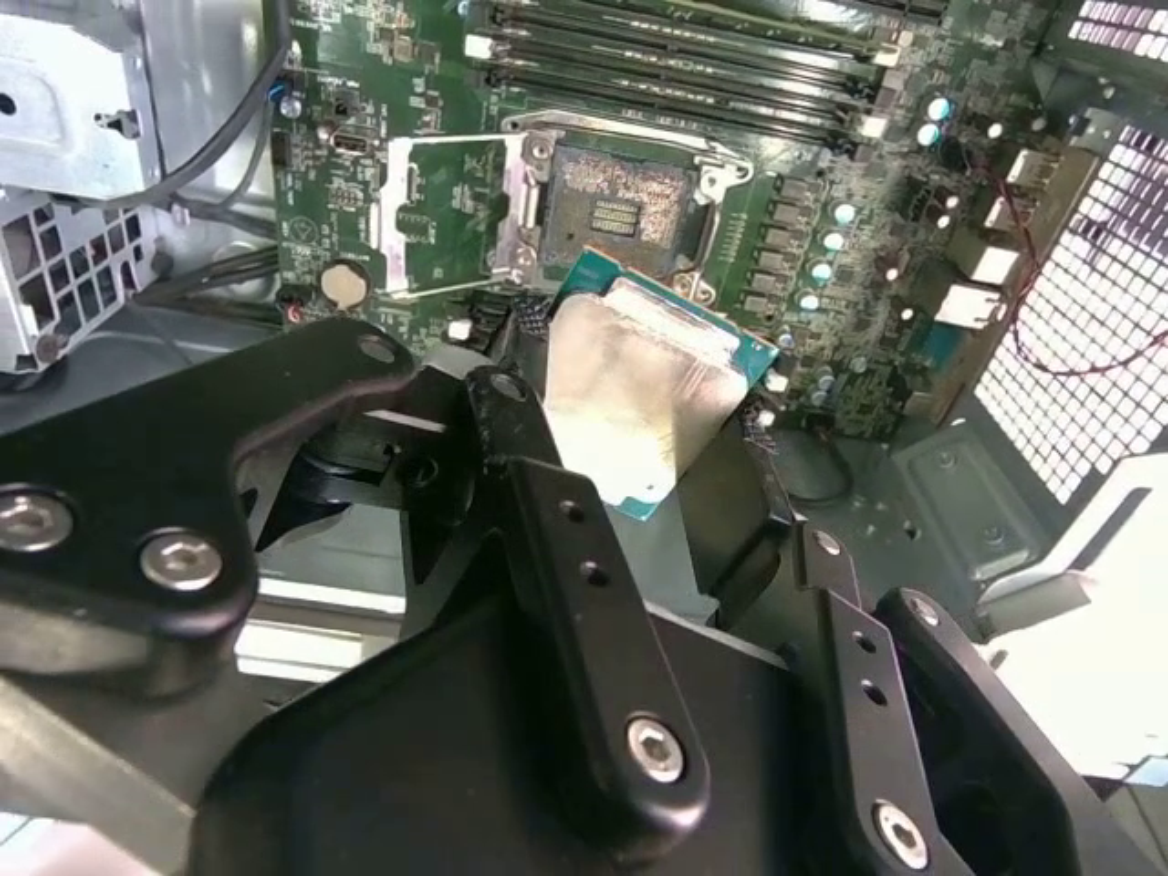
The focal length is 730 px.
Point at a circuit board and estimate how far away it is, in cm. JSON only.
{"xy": [763, 154], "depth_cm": 28.9}
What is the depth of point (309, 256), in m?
0.319
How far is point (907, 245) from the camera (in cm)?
31.0
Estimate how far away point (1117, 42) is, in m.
0.228
